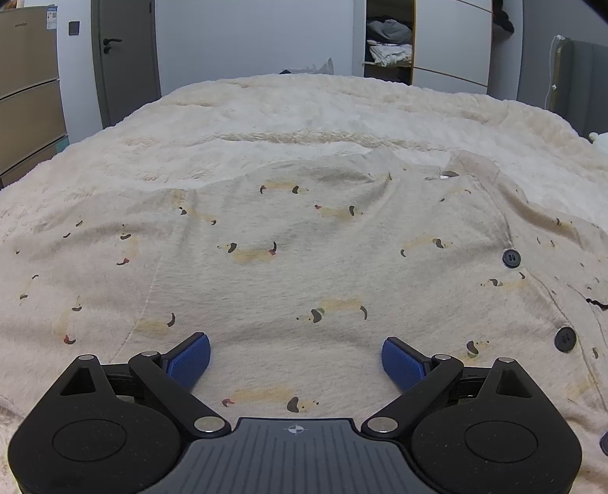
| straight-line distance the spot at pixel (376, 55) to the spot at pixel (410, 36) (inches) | 11.9 |
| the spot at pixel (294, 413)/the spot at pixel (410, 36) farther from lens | spot at pixel (410, 36) |
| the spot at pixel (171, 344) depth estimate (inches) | 4.9 |
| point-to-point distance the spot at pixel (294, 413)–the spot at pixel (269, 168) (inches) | 9.1 |
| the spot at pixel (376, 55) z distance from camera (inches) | 65.7 |
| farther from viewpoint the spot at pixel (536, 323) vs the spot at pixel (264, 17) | spot at pixel (264, 17) |
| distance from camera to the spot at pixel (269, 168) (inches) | 11.0 |
